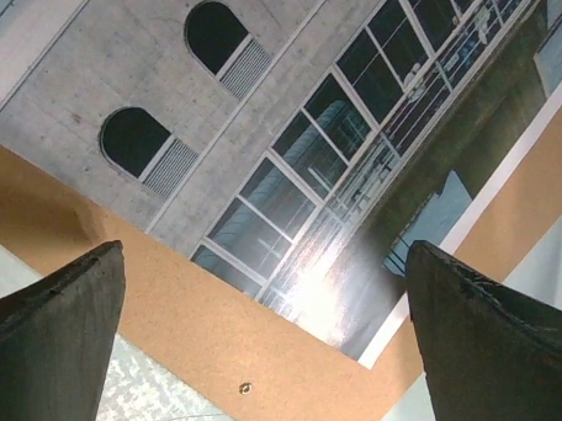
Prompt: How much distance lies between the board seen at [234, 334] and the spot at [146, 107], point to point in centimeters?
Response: 9.9 centimeters.

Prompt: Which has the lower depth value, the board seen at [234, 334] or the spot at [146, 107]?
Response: The spot at [146, 107].

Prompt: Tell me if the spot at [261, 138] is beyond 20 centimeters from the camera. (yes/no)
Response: No.

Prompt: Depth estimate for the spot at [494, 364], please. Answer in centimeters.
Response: 9.3 centimeters.

